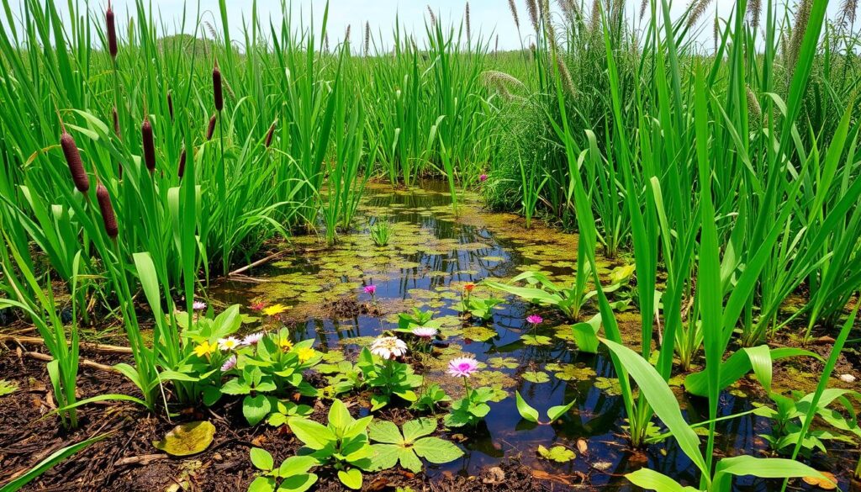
If you measured the dry stick at 81,362 with a tape, what would you get along its longest side?
Answer:
0.18 meters
